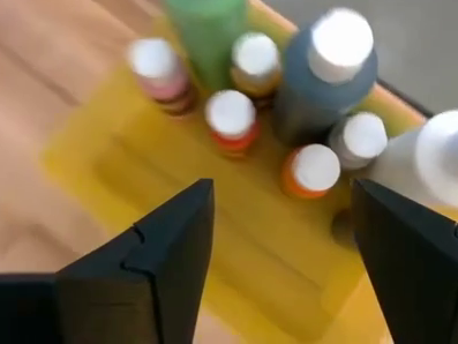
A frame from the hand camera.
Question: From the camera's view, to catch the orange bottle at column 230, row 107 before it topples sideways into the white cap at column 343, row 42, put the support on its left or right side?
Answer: Right

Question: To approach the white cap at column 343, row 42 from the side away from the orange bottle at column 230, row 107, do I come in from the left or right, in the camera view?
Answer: Right

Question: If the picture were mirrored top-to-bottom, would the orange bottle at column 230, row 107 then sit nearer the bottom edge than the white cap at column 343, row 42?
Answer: No

